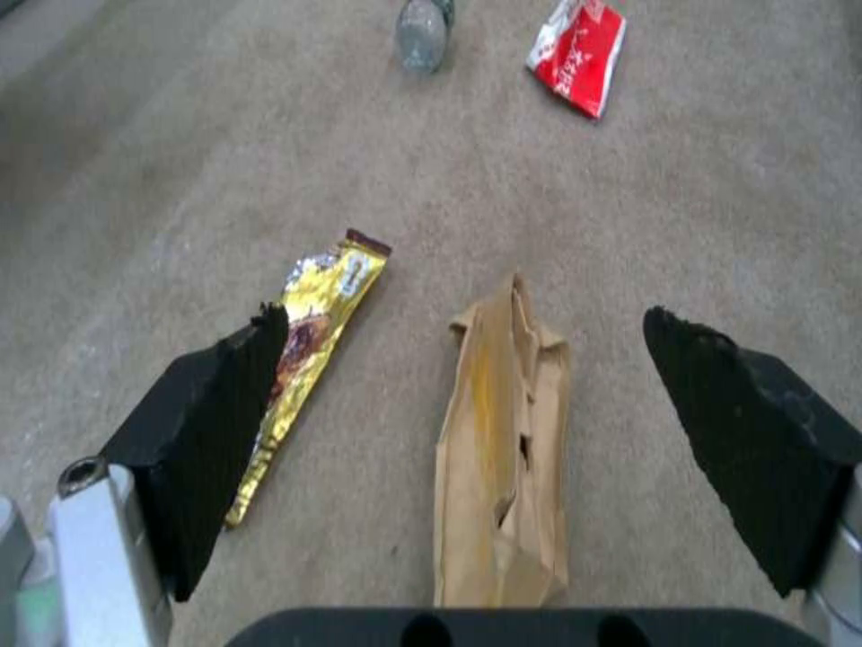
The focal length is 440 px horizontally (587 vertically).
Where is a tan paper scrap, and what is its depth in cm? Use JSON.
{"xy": [502, 467], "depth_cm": 25.9}
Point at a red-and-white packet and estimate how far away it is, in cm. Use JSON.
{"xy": [577, 54], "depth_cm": 50.5}
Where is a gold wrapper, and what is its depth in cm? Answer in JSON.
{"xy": [314, 332], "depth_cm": 35.9}
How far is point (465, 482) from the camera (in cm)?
27.4
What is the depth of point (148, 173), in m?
0.48
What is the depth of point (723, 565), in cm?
27.7
